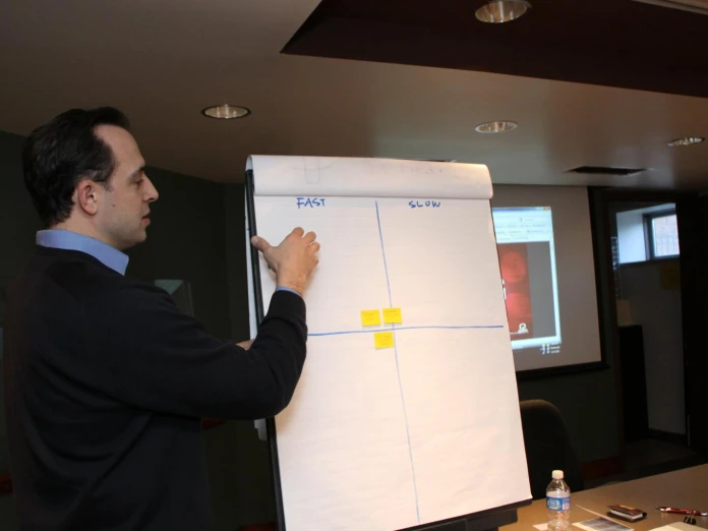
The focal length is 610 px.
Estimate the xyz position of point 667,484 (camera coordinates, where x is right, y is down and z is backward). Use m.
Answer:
(1.07, 0.75, -2.09)

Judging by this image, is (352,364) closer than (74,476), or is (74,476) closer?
(74,476)

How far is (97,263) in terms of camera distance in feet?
3.71

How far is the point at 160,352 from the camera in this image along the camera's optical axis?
104cm

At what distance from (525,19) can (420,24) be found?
1.09ft

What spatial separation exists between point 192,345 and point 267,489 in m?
3.11

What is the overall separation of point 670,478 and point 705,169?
115 inches

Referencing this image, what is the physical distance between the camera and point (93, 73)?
194 centimetres

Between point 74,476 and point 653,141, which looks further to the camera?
point 653,141

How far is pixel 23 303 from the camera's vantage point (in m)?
1.10

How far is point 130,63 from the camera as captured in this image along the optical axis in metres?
1.88

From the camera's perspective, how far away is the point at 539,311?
15.7ft

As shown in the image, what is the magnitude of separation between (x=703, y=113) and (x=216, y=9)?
2347 millimetres

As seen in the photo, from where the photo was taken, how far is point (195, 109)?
233 centimetres

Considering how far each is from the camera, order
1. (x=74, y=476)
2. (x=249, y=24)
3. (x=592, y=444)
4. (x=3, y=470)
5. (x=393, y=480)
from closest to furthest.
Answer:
(x=74, y=476)
(x=393, y=480)
(x=249, y=24)
(x=3, y=470)
(x=592, y=444)

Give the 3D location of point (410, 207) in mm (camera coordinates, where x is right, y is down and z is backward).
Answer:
(142, -148, -1537)

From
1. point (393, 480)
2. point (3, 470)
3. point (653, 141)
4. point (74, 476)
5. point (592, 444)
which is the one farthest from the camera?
point (592, 444)

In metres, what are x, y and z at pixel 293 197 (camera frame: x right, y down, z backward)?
(-0.14, -0.16, -1.40)

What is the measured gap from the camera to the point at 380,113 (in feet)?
8.35

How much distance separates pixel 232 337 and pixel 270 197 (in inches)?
101

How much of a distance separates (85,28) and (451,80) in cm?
121

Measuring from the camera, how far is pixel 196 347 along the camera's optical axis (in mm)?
1062
